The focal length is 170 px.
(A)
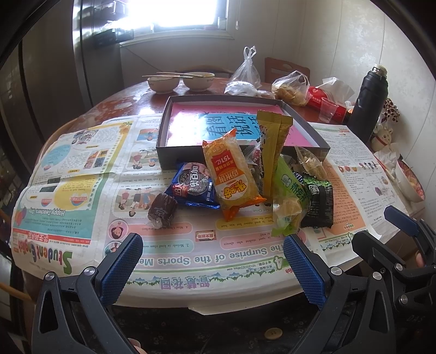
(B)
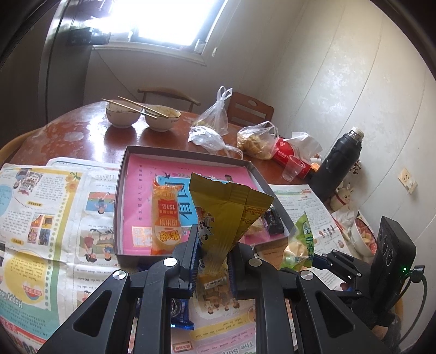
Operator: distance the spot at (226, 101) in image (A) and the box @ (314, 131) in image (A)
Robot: Best guess: 22.6 cm.
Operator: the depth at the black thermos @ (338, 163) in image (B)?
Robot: Maybe 44.7 cm.
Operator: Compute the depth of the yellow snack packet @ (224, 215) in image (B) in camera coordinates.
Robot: That's 7.7 cm.
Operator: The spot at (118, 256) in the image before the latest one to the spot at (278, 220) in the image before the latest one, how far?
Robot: That's roughly 15.8 cm.
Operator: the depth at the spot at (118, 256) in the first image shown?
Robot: Somewhere near 7.8 cm.
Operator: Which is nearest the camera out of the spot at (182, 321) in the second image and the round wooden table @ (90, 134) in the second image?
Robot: Should be the spot at (182, 321) in the second image.
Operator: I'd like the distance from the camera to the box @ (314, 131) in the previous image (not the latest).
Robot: Somewhere near 29.8 cm.
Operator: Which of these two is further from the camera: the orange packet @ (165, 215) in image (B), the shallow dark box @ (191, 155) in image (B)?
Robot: Farther: the shallow dark box
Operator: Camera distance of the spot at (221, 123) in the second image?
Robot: 54.9 cm or so.
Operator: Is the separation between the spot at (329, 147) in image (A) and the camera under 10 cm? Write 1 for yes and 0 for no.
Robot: 0
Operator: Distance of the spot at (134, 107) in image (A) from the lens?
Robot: About 41.4 cm from the camera.
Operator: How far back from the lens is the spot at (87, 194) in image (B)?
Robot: Estimated at 22.1 cm.
